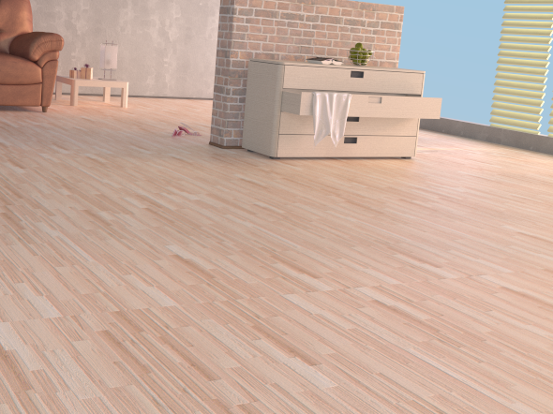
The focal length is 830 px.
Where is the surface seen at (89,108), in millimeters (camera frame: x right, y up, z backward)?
(-1690, 893, -7409)

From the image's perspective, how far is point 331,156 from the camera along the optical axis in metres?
5.43

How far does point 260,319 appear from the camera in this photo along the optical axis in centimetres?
226

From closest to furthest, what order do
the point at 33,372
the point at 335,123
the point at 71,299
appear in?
the point at 33,372, the point at 71,299, the point at 335,123

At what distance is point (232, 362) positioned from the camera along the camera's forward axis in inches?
76.6

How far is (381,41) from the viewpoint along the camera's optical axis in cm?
601

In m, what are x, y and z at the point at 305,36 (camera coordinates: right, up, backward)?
(0.20, 1.17, -5.66)

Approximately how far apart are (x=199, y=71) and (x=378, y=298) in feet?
23.3

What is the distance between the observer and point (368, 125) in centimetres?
553

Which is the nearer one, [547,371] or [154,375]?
[154,375]

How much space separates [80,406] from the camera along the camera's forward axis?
1657 mm

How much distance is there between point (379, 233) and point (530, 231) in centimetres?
77

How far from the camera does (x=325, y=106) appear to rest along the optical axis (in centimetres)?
504

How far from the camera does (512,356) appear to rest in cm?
216

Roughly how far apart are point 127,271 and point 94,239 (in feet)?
1.29

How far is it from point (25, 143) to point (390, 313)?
3.24 m

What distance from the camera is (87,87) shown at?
867cm

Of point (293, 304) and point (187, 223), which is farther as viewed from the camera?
point (187, 223)

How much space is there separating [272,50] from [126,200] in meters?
2.28

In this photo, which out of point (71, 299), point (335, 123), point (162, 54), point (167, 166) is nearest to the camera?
point (71, 299)

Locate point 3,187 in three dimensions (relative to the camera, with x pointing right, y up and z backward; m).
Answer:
(-1.22, 0.09, -3.65)

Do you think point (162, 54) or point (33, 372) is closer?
point (33, 372)

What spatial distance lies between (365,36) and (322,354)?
4.21m
